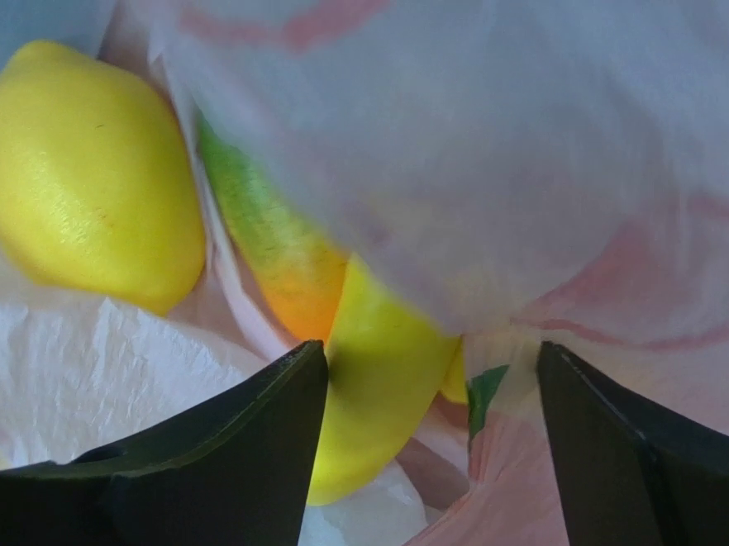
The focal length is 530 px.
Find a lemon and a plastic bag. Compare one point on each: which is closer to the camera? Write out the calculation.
Lemon: pixel (77, 166), depth ≈ 15.2 cm
Plastic bag: pixel (625, 176), depth ≈ 18.2 cm
Depths: 15.2 < 18.2
Closer: lemon
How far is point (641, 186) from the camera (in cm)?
18.4
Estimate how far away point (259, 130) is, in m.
0.165
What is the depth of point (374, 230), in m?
0.168
